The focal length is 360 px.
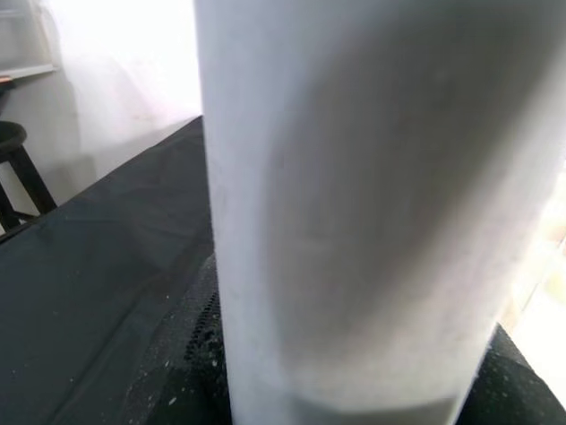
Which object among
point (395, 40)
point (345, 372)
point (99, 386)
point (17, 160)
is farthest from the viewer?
point (17, 160)

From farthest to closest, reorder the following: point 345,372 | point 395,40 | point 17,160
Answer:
point 17,160
point 345,372
point 395,40

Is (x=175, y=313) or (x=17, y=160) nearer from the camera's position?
(x=175, y=313)

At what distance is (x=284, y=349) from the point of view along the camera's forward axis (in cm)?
5.9

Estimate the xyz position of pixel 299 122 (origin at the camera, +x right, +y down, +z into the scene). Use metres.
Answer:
(0.002, -0.011, 0.043)

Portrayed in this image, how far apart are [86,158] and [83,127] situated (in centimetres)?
8.8

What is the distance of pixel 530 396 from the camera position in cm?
6.1

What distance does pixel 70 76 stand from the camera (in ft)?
2.658

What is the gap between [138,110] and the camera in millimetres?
820

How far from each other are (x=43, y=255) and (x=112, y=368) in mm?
138

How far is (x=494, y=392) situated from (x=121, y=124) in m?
0.920

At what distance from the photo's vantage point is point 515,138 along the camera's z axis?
44 mm

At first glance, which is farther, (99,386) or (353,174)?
(99,386)

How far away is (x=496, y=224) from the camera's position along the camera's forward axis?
4.9cm

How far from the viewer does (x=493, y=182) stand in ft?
0.151

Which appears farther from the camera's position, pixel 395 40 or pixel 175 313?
pixel 175 313

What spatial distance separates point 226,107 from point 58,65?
952 mm

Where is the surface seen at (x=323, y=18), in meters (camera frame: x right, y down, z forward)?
(0.004, -0.020, 0.038)

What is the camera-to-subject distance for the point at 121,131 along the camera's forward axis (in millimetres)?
860

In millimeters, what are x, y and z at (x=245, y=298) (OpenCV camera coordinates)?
(-6, 14, 58)

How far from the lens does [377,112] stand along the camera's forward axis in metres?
0.041
